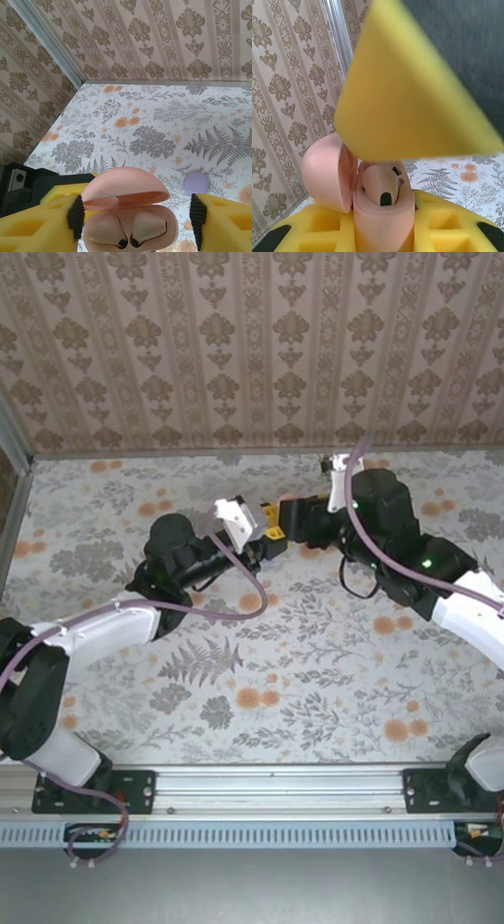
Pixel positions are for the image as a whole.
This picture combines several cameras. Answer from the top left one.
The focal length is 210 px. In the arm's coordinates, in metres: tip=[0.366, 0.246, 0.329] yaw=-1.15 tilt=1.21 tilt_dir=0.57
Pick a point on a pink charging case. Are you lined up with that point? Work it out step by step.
Pink charging case: pixel (130, 223)
Where the gripper would land, going straight down: (145, 211)
Gap right in the picture ≈ -0.008 m
Gap up in the picture ≈ -0.004 m
Picture right, in the arm's axes = (cos(yaw), sin(yaw)) = (cos(-1.15), sin(-1.15)) = (0.408, -0.913)
Picture up, in the arm's axes = (-sin(yaw), cos(yaw)) = (0.913, 0.408)
Move = gap right · picture right + gap up · picture up = -0.008 · (0.408, -0.913) + (-0.004) · (0.913, 0.408) = (-0.007, 0.006) m
New position = tip + move = (0.366, 0.246) + (-0.007, 0.006) = (0.359, 0.252) m
Distance to move = √((-0.007)² + 0.006²) = 0.009 m
Lined up (within 0.02 m)? 0.009 < 0.02, so yes
